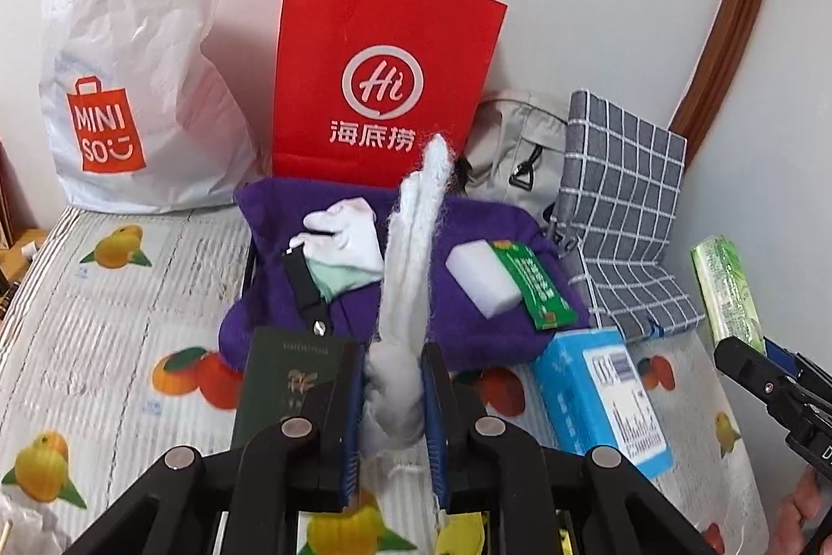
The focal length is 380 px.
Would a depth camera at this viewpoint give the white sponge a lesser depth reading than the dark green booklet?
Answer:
no
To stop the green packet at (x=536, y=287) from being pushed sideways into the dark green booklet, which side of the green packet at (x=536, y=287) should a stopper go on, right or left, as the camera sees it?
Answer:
left
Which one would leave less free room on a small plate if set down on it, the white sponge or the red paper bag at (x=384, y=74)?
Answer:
the red paper bag
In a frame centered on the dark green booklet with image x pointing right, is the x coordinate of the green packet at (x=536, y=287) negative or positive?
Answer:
positive
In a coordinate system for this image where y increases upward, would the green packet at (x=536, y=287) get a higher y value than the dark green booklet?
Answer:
yes
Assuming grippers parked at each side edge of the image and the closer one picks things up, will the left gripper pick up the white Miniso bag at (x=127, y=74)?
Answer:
yes
